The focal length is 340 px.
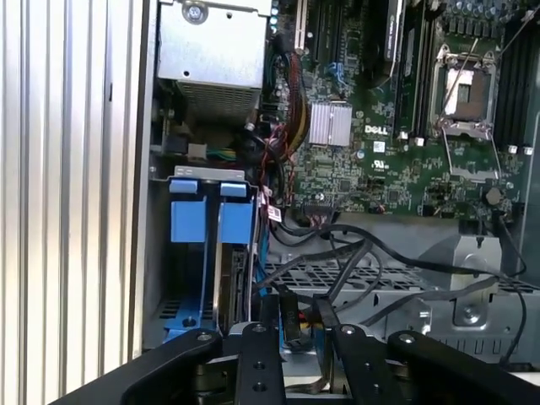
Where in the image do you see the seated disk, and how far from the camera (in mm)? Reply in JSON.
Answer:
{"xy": [229, 282], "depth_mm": 225}

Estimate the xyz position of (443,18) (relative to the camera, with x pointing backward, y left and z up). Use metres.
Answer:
(-0.368, -0.194, 0.210)

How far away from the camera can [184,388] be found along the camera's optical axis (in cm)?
9.6

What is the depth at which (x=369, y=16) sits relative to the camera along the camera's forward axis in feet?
1.146

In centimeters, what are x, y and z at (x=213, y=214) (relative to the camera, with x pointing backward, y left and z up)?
(-22.8, 3.8, -0.5)

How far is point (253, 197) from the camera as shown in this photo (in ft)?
0.728

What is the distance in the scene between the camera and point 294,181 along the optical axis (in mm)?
361

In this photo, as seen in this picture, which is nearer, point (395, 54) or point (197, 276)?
point (395, 54)

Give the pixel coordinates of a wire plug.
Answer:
[292,325]

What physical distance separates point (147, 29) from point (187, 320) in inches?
7.71

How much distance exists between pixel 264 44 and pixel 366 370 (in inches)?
7.34

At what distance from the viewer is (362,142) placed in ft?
1.208

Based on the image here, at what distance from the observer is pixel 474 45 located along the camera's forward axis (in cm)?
37.5

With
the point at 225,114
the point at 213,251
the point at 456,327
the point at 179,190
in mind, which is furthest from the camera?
the point at 456,327

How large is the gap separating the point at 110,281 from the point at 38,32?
10.33 inches

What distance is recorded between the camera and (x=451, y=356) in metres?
0.091

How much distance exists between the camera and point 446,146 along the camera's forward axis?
0.376 metres

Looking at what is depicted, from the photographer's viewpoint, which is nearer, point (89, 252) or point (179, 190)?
point (179, 190)

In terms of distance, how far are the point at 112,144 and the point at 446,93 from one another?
371mm
